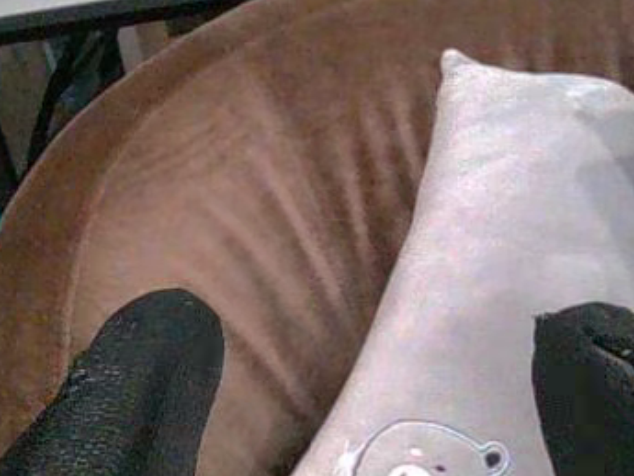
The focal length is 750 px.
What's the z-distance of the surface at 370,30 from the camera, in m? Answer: around 0.644 metres
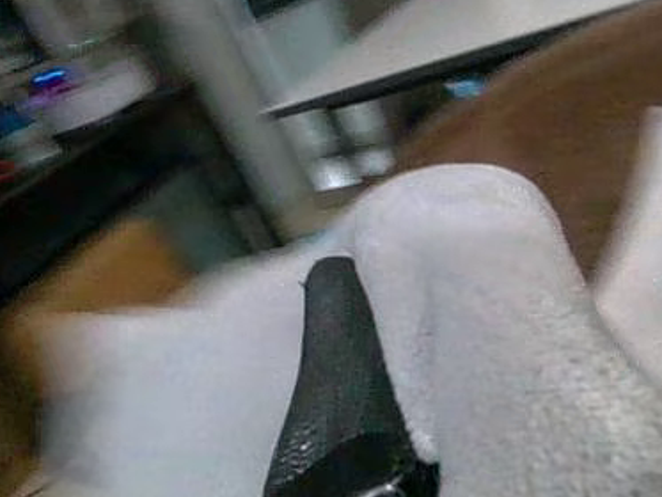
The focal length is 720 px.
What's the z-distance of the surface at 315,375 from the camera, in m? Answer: around 0.069 metres
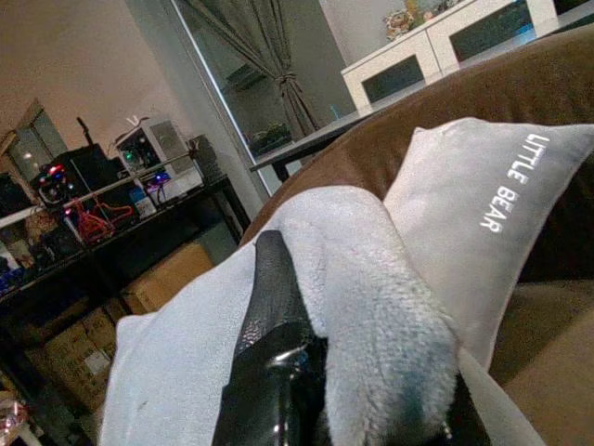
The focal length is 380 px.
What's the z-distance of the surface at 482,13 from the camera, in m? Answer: around 1.241 metres
